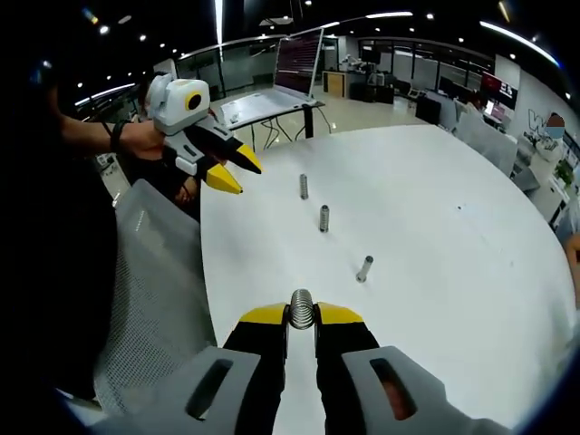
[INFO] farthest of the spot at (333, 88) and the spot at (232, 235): The spot at (333, 88).
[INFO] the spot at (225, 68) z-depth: 159 inches.
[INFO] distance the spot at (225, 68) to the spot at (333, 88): 128 inches.
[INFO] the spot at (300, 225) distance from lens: 14 inches.
